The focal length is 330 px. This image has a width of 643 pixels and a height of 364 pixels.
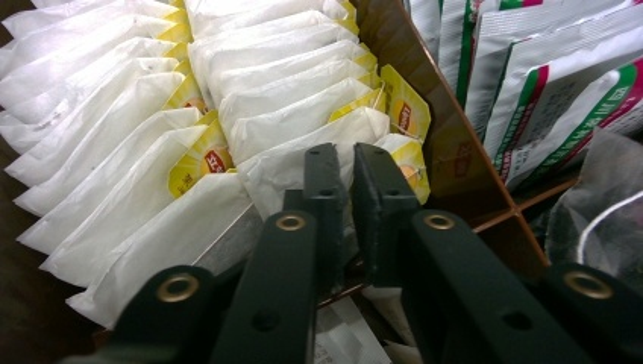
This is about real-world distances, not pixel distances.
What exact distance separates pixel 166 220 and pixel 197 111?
0.04 meters

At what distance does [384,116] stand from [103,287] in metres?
0.10

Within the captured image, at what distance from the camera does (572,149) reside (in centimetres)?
10.4

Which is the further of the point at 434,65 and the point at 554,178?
the point at 554,178

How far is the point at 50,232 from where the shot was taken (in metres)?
0.09

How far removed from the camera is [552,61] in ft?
0.32

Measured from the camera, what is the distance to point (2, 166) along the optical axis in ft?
0.30

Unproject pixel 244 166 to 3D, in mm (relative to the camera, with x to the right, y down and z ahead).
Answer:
(-24, -5, 103)

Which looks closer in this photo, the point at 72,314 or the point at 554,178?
the point at 72,314

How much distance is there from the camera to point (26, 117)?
9.5cm

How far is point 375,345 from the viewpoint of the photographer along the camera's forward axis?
0.09 m

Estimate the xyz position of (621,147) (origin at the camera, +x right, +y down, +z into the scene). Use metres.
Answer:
(0.073, -0.008, 0.080)

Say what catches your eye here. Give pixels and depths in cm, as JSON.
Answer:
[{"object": "white tea bag", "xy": [284, 172], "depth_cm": 10.6}]

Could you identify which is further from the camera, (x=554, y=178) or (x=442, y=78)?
(x=554, y=178)

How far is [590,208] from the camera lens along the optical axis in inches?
3.31

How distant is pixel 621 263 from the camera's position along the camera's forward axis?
0.259 ft
